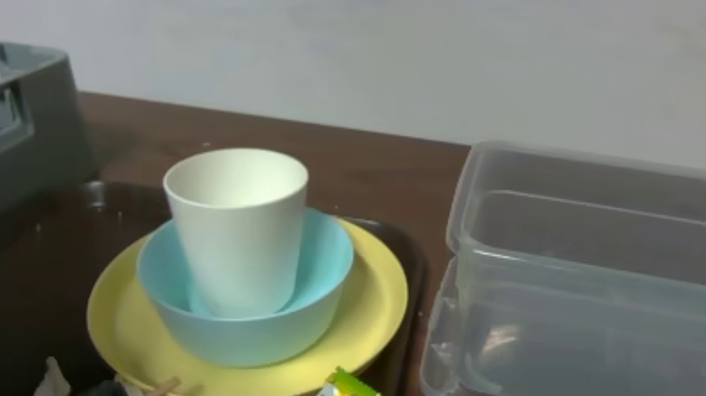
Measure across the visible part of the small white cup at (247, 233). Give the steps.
Physical span: about 6.3 cm
Edges: (178, 233), (300, 233)
Span in the image = 300 - 178 = 122 px
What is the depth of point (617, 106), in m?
0.561
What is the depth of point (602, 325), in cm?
26.9
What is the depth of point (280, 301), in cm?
33.8
